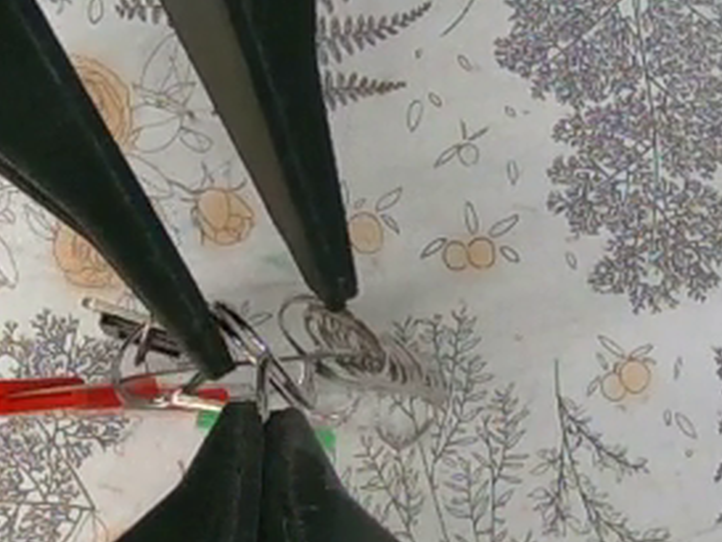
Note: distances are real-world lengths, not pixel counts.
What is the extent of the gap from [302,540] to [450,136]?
247mm

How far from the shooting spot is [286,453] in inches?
4.72

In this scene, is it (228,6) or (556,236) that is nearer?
(228,6)

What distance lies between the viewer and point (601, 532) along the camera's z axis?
12.51 inches

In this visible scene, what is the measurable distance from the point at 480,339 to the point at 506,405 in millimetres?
22

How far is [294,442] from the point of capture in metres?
0.12

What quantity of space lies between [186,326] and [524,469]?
193 mm

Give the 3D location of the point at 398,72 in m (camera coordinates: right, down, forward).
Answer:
(0.011, -0.062, 0.329)

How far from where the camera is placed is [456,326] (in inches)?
12.62

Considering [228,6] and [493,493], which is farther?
[493,493]

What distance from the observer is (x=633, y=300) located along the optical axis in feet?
1.08

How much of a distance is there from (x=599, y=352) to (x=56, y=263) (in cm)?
16.8

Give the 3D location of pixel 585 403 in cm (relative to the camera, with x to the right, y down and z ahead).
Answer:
(6.8, 4.1, 32.3)

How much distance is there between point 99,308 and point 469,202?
0.12 m

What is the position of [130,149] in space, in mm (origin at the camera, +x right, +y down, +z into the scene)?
(-71, -37, 315)

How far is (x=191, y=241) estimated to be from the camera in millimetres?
313

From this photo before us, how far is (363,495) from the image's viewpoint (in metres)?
0.31

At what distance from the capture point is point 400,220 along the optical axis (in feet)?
1.06

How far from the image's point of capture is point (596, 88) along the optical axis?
0.34m

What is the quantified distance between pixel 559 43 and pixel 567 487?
139 mm
